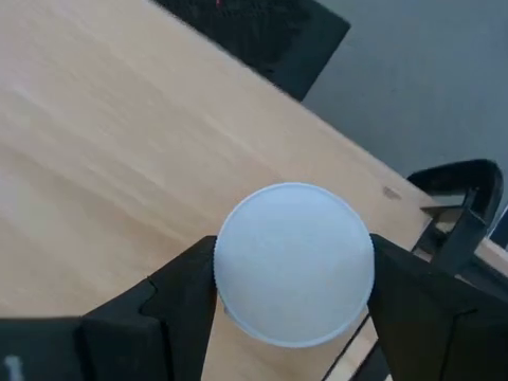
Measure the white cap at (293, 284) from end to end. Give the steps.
Actual size ≈ 4.3 cm
Opposite edges: (293, 183), (293, 346)
Size in pixels = 346 - 183 = 163 px
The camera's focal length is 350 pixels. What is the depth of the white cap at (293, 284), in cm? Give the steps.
Distance = focal length · actual size / size in pixels = 350 · 4.3 / 163 = 9.2 cm
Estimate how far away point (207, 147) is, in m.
0.158
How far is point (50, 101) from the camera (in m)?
0.156
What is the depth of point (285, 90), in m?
0.592
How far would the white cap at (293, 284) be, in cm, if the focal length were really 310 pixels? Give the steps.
Distance = focal length · actual size / size in pixels = 310 · 4.3 / 163 = 8.2 cm
